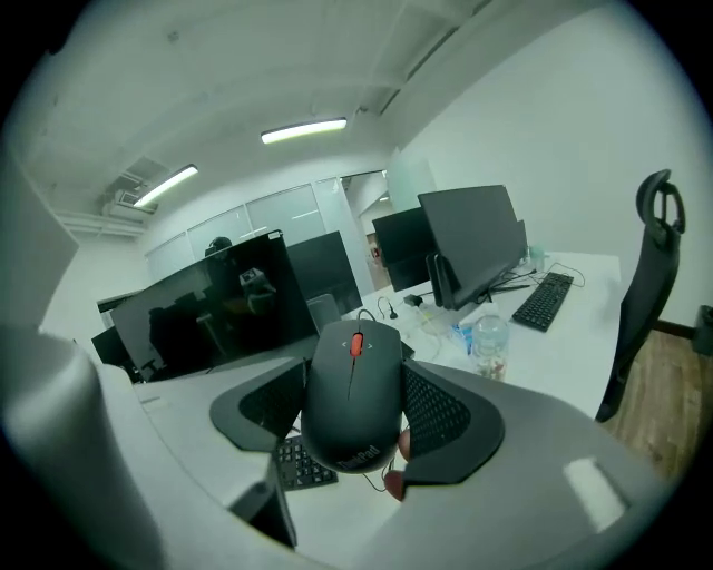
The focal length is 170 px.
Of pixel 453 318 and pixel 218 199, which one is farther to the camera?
pixel 218 199

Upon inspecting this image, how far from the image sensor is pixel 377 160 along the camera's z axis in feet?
9.049

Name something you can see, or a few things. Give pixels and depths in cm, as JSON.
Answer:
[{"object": "computer mouse", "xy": [354, 390], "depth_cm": 7.5}]

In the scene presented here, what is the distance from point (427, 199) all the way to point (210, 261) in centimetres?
56.6

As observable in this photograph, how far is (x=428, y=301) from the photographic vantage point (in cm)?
77.4

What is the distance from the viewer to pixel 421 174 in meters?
2.321

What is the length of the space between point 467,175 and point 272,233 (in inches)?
95.33

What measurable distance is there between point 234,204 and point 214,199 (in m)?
0.391

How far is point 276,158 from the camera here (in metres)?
2.296

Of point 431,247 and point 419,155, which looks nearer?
point 431,247

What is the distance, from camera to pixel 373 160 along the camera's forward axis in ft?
8.998

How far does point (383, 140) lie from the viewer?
107.15 inches

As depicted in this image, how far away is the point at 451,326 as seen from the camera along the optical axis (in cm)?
49.0

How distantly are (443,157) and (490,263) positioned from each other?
2261mm

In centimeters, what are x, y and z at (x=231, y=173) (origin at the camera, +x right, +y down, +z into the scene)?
(-211.1, -177.0, 211.5)

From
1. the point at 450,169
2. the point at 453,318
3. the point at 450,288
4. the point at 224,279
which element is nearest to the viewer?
the point at 224,279

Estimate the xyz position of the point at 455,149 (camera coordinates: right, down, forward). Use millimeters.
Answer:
(1258, -1694, 1686)

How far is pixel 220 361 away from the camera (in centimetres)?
31.1
